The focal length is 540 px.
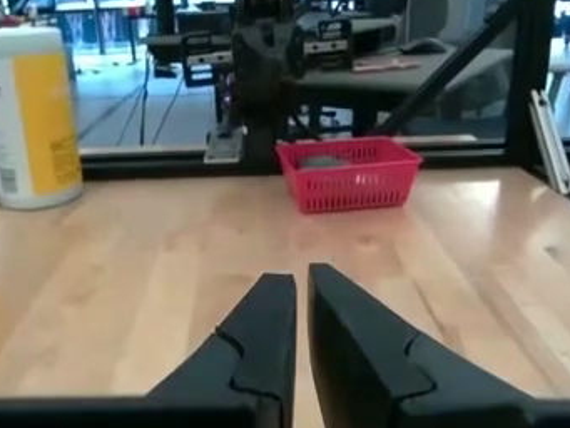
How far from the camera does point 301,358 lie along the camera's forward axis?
387 mm

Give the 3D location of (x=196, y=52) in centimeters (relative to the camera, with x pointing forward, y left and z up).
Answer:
(56.4, 9.5, 17.2)

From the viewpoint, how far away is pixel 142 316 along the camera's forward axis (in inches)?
17.20

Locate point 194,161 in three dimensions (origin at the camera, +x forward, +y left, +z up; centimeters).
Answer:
(77.1, 13.1, 7.6)

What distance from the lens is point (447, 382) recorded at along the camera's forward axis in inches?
2.51

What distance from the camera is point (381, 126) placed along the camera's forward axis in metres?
0.762

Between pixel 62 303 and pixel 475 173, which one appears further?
pixel 475 173

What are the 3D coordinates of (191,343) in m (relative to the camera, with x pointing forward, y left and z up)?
(0.404, 0.070, -0.096)

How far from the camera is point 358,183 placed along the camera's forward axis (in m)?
0.627

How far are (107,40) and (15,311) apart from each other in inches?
188.26

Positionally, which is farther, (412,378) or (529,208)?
(529,208)

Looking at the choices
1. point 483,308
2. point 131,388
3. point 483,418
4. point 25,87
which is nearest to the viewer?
point 483,418

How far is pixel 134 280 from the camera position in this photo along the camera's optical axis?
49.3cm

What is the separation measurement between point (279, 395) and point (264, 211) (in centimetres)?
57.9

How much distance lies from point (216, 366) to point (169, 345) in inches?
13.91

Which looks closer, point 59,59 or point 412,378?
point 412,378

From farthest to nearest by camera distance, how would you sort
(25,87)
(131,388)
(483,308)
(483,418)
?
(25,87) → (483,308) → (131,388) → (483,418)

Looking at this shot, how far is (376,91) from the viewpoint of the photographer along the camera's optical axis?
110.4cm

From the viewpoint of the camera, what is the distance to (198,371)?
0.065 m

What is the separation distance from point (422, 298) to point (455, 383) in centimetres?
41.0

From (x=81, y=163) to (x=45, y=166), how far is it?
12.6cm

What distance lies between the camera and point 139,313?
442 mm
